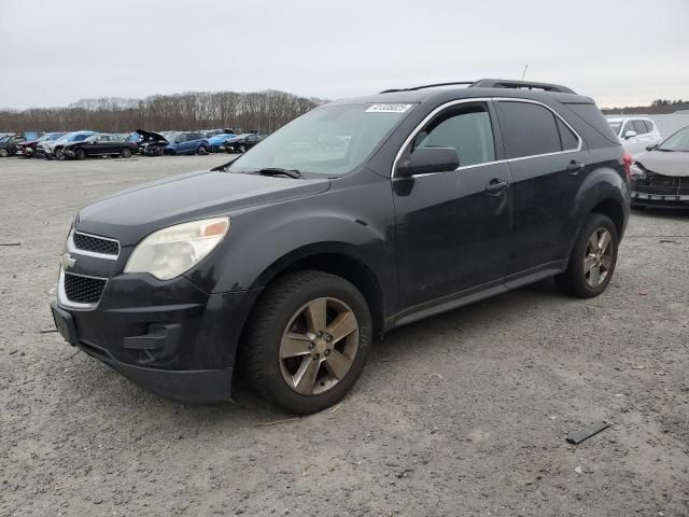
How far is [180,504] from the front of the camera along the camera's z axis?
250cm

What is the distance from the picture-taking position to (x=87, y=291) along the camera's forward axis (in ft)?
9.81

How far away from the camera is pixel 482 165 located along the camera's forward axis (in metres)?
4.03

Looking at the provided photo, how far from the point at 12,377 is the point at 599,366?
3861mm

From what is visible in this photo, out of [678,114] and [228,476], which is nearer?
[228,476]

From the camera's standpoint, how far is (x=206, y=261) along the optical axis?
9.12ft

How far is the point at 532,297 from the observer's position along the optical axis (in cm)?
525

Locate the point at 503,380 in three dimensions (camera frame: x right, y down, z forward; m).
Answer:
(1.01, 0.77, 3.59)

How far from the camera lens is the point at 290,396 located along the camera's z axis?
306 centimetres

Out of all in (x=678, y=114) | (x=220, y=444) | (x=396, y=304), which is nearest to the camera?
(x=220, y=444)

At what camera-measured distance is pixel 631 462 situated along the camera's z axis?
2.74 meters

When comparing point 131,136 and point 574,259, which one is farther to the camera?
point 131,136

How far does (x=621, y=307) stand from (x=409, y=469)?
312cm

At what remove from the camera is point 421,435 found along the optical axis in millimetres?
2988

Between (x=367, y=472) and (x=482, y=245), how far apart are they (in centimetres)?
190

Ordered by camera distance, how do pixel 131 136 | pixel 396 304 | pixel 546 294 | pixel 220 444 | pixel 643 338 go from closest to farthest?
pixel 220 444, pixel 396 304, pixel 643 338, pixel 546 294, pixel 131 136

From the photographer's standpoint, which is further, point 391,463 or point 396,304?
point 396,304

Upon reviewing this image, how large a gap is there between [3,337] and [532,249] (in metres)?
4.11

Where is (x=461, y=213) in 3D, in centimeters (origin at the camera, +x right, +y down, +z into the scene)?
(78, -30, 379)

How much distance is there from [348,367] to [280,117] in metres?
69.6

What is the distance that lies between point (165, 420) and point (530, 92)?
12.1 feet

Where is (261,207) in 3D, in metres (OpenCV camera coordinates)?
(-0.44, -0.27, 3.02)

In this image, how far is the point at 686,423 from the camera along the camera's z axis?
121 inches
